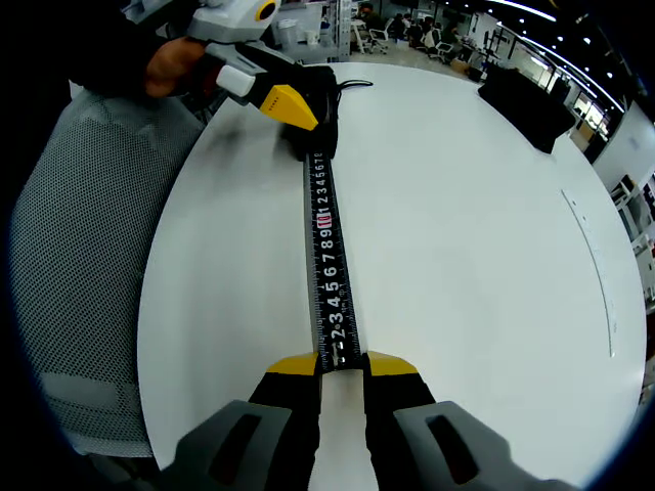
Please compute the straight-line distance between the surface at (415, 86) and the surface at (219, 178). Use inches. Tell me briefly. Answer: approx 15.6 in
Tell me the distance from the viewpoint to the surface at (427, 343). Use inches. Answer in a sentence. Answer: I'd say 5.0 in.
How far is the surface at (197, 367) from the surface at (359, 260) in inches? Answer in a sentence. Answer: It comes to 5.8 in.
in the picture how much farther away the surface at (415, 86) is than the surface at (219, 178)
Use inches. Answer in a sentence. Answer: It's 4.9 in farther away.
